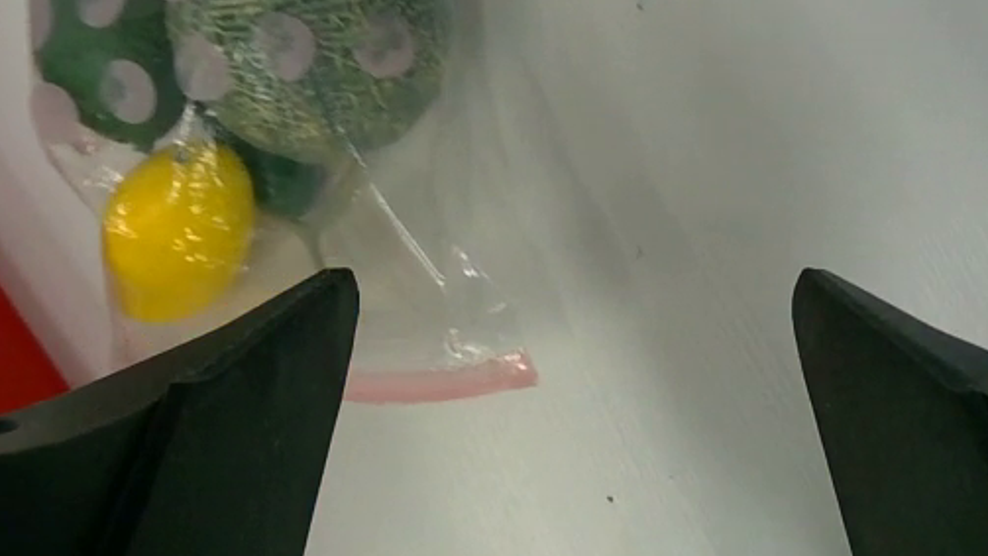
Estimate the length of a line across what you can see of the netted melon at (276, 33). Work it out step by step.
True size ≈ 10.7 cm
Opposite edges: (177, 53), (441, 0)
Apparent size = √((441 − 177)² + (53 − 0)²) = 269 px
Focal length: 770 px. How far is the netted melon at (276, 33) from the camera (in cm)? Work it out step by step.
Distance from the camera = focal length × true size / apparent size = 770 × 10.7 / 269 = 30.6 cm
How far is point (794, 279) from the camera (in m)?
0.360
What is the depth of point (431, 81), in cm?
33.6
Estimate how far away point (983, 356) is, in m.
0.101
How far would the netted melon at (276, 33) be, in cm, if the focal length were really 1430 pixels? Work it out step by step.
Distance from the camera = focal length × true size / apparent size = 1430 × 10.7 / 269 = 56.9 cm
